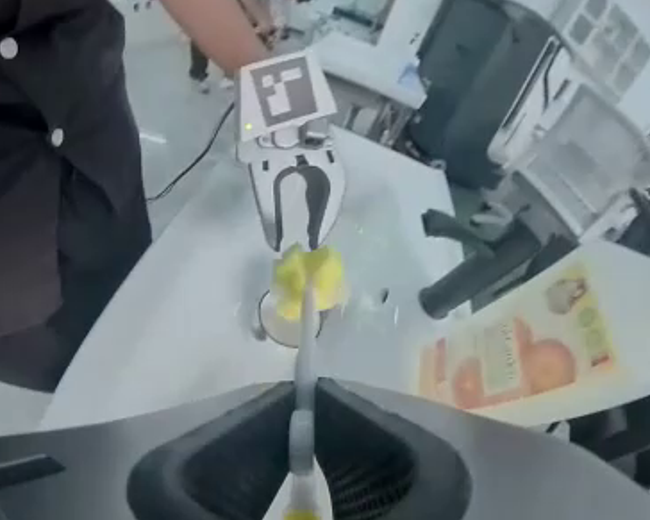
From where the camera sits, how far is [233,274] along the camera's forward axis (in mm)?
300

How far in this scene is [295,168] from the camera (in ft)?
0.902

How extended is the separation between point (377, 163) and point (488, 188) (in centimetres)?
158.4

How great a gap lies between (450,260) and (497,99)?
1351 millimetres

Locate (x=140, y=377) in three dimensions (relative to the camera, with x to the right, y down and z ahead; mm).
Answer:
(-172, 113, 211)

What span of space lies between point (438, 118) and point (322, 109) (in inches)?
57.04

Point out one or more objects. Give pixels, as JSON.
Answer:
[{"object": "brush", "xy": [297, 483]}, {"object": "sponge", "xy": [306, 272]}]

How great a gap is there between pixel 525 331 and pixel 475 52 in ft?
5.074

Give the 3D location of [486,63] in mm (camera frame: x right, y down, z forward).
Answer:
(815, -956, 1042)

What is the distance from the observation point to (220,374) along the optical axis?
243mm

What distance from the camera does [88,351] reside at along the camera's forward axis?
19.6cm

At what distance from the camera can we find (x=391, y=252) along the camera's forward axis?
398 mm

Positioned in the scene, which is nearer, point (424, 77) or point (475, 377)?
point (475, 377)

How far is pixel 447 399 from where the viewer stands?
216 millimetres

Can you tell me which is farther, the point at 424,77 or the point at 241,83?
the point at 424,77

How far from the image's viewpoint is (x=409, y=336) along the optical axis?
32.0cm

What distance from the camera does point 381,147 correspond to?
56.5 centimetres
